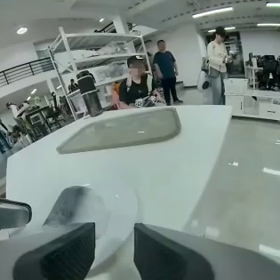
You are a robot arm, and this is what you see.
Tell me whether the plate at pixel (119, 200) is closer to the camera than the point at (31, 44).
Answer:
Yep
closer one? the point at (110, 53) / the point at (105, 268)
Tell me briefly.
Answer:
Looks like the point at (105, 268).
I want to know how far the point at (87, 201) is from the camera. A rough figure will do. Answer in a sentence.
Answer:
The depth is 14 centimetres.
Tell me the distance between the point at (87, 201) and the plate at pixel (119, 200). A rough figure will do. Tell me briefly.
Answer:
4 centimetres or so.
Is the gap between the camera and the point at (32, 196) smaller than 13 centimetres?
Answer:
Nope
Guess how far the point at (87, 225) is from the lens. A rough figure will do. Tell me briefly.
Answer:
Around 8 centimetres.
